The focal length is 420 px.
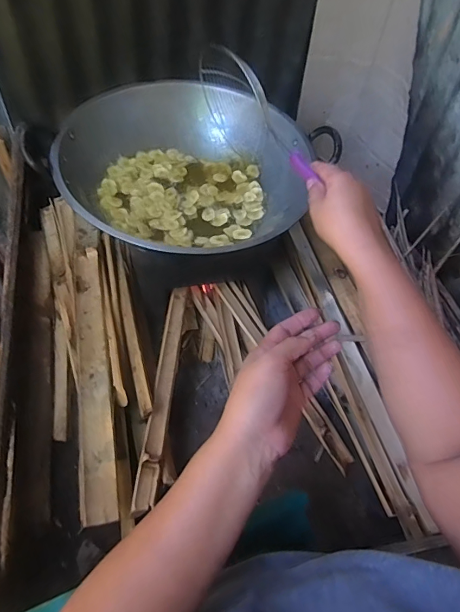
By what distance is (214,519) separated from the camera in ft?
1.04

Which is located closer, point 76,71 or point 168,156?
point 168,156

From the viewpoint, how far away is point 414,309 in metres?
0.41

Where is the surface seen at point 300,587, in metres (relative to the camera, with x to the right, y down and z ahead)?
(0.056, 0.222, 0.333)

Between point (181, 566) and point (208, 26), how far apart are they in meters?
0.96

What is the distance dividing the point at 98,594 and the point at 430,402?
0.32 meters

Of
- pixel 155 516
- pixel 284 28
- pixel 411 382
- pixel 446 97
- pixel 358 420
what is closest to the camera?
pixel 155 516

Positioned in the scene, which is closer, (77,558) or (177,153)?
(77,558)

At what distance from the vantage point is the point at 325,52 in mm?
925

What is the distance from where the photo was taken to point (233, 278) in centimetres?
84.8

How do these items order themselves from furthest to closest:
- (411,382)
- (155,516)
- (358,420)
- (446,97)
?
(446,97) > (358,420) > (411,382) > (155,516)

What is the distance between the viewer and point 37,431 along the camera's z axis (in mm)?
654

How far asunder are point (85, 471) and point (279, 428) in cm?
36.7

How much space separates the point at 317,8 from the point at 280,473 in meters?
0.91

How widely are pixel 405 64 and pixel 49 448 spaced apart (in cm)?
97.7

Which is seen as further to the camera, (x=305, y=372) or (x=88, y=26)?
(x=88, y=26)

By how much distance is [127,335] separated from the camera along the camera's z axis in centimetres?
71.9

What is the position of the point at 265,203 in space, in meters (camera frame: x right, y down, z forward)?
(0.062, -0.178, 0.736)

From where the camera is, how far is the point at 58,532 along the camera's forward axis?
2.001 feet

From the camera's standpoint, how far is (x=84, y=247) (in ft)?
2.64

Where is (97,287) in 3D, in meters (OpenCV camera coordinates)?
(-0.237, -0.032, 0.757)

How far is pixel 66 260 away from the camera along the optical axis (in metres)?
0.80

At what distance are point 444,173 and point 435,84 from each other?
0.546ft
